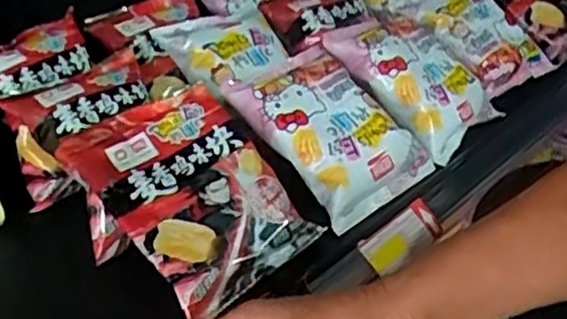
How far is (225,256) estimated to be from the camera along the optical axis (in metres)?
0.536

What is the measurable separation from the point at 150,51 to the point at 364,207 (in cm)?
29.4

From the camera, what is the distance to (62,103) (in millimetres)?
583

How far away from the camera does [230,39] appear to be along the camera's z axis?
2.389 feet

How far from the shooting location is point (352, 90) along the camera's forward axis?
672 millimetres

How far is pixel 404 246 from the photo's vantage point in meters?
0.609

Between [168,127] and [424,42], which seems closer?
[168,127]

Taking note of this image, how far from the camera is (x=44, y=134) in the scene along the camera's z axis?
1.921ft

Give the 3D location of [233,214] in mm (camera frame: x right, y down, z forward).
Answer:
(-40, 44, 557)

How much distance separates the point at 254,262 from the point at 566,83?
0.514 metres

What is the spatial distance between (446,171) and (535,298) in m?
0.250

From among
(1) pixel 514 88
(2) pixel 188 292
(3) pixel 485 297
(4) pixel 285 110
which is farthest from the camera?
(1) pixel 514 88

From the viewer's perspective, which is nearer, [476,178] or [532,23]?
[476,178]

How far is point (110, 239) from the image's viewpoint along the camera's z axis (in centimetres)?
56.3

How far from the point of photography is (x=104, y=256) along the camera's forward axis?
573mm

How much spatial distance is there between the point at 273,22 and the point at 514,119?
0.292m

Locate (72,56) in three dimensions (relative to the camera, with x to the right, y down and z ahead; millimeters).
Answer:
(-203, -99, 667)

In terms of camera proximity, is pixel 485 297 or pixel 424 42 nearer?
pixel 485 297

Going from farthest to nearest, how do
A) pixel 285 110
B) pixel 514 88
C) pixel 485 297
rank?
pixel 514 88
pixel 285 110
pixel 485 297

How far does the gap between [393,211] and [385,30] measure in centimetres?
22.4

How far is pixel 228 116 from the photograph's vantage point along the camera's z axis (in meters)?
0.624

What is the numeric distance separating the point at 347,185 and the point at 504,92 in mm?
295

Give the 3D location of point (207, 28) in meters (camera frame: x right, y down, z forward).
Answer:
(-0.080, -0.138, 0.734)
